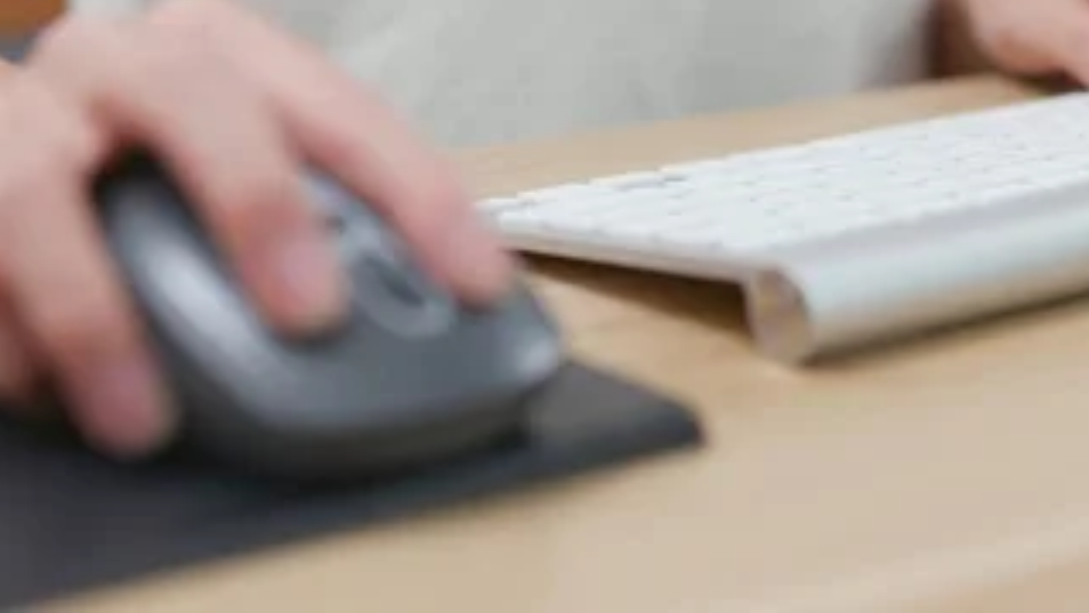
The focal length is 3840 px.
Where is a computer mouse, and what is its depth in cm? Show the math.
Pixel: (340, 371)
Opposite edges: (107, 244), (525, 412)
Apparent size = √((525 − 107)² + (412 − 244)²) = 450 px
Physical size ≈ 8.6 cm
Depth = focal length × physical size / apparent size = 3840 × 8.6 / 450 = 73.4 cm
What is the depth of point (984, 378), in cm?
80.8
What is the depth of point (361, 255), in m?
0.749
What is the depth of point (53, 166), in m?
0.747
